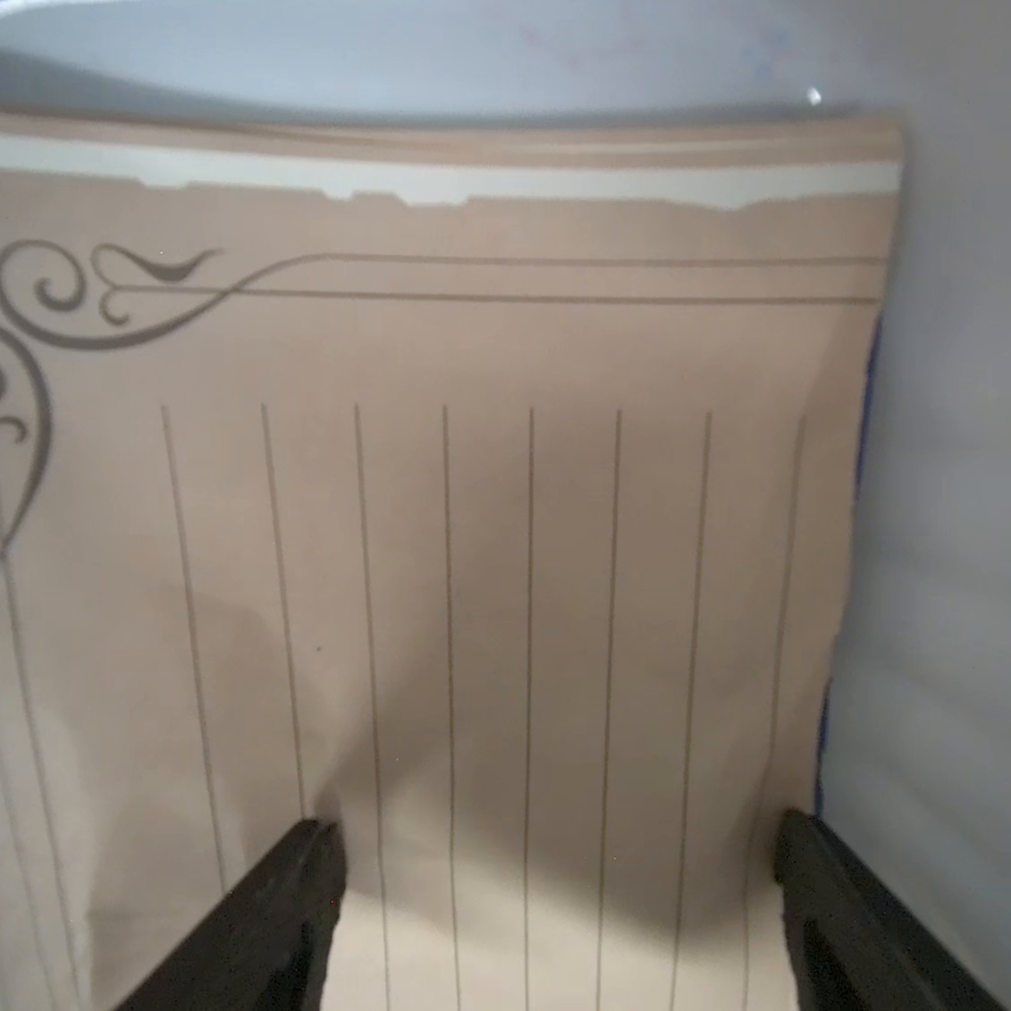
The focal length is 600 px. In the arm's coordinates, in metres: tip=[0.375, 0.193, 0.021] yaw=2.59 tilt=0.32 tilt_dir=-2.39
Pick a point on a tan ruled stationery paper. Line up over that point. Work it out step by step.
Tan ruled stationery paper: pixel (328, 459)
Going straight down, the gripper lands at: (565, 844)
Error right in the picture ≈ -0.034 m
Error up in the picture ≈ 0.058 m
Picture right, in the arm's axes = (cos(yaw), sin(yaw)) = (cos(2.59), sin(2.59)) = (-0.852, 0.524)
Picture up, in the arm's axes = (-sin(yaw), cos(yaw)) = (-0.524, -0.852)
Move = error right × picture right + error up × picture up = -0.034 × (-0.852, 0.524) + 0.058 × (-0.524, -0.852) = (-0.001, -0.067) m
New position = tip + move = (0.375, 0.193) + (-0.001, -0.067) = (0.374, 0.126) m
Length of the move = √((-0.001)² + (-0.067)²) = 0.067 m
Already lined up (within 0.02 m)? 0.067 ≥ 0.02, so no
